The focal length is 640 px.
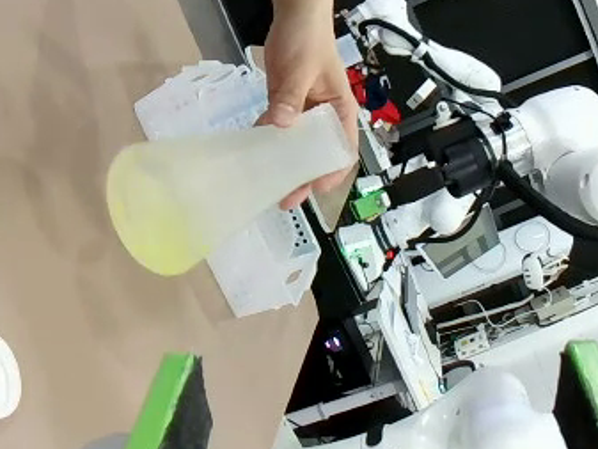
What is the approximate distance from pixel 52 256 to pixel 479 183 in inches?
19.96

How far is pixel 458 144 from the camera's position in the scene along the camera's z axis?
747mm

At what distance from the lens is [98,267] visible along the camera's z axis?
0.503m

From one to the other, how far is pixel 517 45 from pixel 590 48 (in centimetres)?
48.4

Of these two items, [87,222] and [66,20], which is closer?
[87,222]

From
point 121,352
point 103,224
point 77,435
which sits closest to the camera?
point 77,435

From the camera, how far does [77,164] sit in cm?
52.8

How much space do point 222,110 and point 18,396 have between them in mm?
414

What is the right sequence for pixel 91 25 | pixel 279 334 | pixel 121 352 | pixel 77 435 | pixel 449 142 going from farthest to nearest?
pixel 279 334, pixel 449 142, pixel 91 25, pixel 121 352, pixel 77 435

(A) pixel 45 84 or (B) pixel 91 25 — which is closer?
(A) pixel 45 84

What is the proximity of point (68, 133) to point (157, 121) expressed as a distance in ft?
0.513

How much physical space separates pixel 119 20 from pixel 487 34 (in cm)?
349.4

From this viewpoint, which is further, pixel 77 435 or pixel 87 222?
pixel 87 222

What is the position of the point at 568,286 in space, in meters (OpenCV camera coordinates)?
(1.936, 0.470, 4.348)

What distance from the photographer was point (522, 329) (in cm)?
458.8

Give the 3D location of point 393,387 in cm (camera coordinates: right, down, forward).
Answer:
(29.7, 53.5, 203.6)

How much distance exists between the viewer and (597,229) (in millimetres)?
679

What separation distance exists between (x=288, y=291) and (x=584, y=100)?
1.464ft

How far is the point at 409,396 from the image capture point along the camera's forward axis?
206.4cm

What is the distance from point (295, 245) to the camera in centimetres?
89.6

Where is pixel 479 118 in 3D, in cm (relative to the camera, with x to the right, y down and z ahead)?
(22.1, -13.0, 75.8)

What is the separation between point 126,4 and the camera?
75.8cm

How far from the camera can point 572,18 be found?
361.8cm
